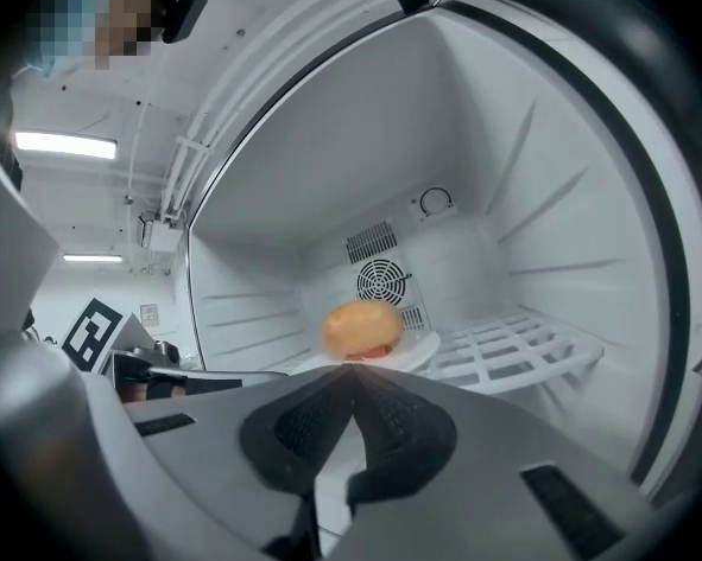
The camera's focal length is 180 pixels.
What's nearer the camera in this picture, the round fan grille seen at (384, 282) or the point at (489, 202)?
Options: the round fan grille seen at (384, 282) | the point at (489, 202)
the point at (489, 202)
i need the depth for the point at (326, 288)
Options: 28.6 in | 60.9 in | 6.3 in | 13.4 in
13.4 in
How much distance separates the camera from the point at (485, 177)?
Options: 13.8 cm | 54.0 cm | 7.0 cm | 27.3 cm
13.8 cm
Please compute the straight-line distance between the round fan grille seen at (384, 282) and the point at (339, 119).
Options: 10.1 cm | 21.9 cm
21.9 cm
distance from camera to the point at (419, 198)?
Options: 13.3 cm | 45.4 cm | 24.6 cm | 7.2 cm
24.6 cm
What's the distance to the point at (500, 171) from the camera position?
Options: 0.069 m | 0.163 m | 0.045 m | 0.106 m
0.106 m
